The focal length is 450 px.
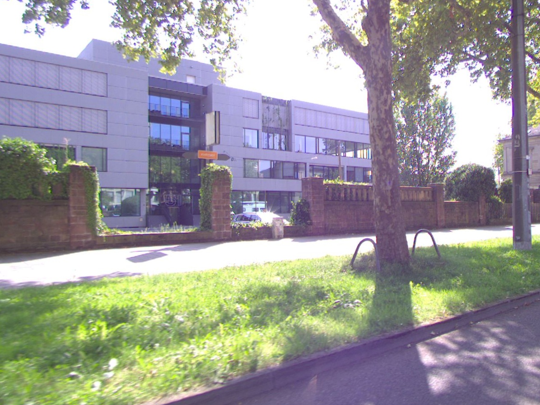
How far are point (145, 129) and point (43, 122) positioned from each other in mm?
9582

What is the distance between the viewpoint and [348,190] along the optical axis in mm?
20988

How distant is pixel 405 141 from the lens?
43.7 meters

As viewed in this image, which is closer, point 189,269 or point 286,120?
point 189,269

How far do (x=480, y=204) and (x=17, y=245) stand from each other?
24815 millimetres

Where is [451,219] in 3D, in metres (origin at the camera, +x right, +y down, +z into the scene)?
(10.84, 0.95, 25.57)

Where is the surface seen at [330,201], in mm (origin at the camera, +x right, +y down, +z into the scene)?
(2811, -60, 20166)

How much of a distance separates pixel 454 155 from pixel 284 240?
31.0 meters

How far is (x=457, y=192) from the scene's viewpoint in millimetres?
27469

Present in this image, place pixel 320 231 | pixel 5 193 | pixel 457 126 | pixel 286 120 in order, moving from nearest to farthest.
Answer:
pixel 5 193 → pixel 320 231 → pixel 457 126 → pixel 286 120

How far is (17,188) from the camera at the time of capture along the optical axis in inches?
533

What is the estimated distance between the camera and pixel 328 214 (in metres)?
20.0

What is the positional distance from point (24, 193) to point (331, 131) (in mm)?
55701

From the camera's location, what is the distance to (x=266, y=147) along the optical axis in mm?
59295

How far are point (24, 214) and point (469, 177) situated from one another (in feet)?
77.8

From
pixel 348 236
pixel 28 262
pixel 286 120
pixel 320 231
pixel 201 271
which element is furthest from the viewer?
pixel 286 120

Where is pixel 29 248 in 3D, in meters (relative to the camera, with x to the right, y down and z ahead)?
(-6.74, 1.24, 13.51)

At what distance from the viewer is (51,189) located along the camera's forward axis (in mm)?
14148

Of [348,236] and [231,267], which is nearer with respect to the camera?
[231,267]

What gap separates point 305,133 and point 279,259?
54218 millimetres

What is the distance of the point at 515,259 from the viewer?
9247mm

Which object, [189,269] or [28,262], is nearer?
[189,269]

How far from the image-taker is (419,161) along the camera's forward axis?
4453 centimetres
